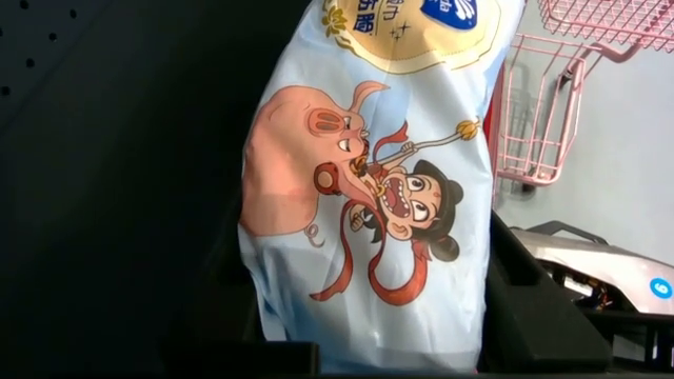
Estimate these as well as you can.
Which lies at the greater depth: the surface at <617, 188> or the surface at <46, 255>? The surface at <617, 188>
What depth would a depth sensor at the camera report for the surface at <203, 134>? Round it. 10 inches
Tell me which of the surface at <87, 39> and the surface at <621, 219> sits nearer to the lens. The surface at <87, 39>
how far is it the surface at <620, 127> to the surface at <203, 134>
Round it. 58 inches
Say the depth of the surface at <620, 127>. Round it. 47 inches
